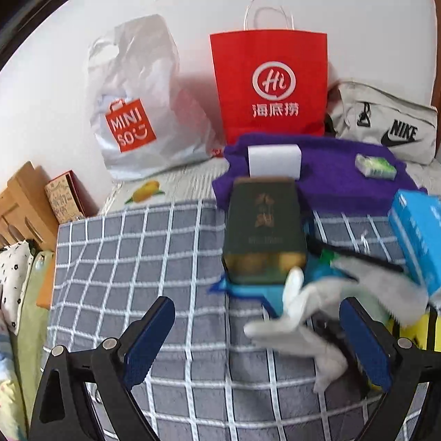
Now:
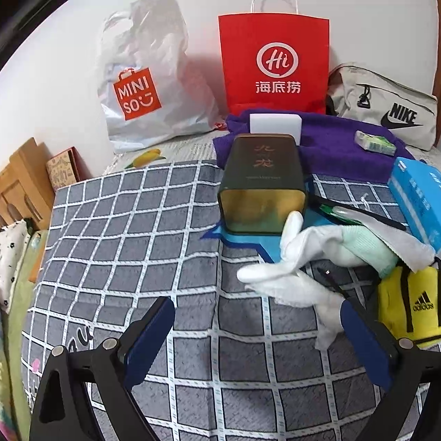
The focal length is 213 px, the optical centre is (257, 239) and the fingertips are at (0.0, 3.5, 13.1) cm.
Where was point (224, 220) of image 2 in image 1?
[228, 273]
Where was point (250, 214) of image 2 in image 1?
[253, 265]
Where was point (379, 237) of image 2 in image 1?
[374, 294]
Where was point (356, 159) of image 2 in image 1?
[357, 195]
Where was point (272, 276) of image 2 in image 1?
[276, 333]
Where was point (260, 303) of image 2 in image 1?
[266, 355]
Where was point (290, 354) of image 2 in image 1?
[292, 397]
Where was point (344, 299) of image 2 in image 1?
[339, 350]
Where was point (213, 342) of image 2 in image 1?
[227, 392]
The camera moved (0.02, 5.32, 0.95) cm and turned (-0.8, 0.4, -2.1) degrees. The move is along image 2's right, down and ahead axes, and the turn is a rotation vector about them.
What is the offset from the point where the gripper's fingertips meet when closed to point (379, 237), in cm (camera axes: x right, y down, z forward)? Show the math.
Same point in image 1: (374, 294)
Lens distortion: too large to triangulate
Estimated depth ≈ 15.6 cm
Right of the camera ≈ 10.1 cm
Down from the camera ≈ -0.2 cm
Offset = (right, down, depth) − fingertips = (10.1, -0.2, 15.6) − (0.0, 3.5, 13.1) = (10.1, -3.7, 2.5) cm
Would closing now pinch that exact spot? no
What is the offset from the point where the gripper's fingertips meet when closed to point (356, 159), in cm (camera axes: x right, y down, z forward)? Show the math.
Same point in image 1: (357, 195)
Lens distortion: too large to triangulate
Estimated depth ≈ 26.4 cm
Right of the camera ≈ 14.1 cm
Down from the camera ≈ -11.4 cm
Offset = (right, down, depth) − fingertips = (14.1, -11.4, 26.4) − (0.0, 3.5, 13.1) = (14.1, -14.9, 13.3) cm
Would closing now pinch that exact spot? no
